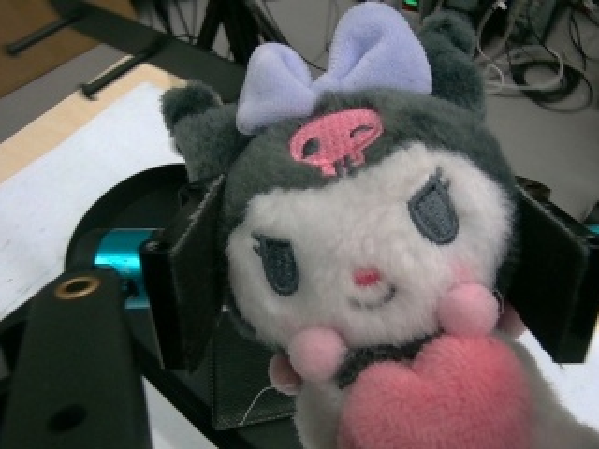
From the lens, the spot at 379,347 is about 0.079 meters away.
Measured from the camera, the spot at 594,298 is 0.072 meters away.
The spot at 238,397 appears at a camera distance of 0.270 meters.
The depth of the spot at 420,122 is 0.085 meters.
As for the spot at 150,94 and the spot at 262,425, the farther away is the spot at 150,94.
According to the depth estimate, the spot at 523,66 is 1.333 meters from the camera.
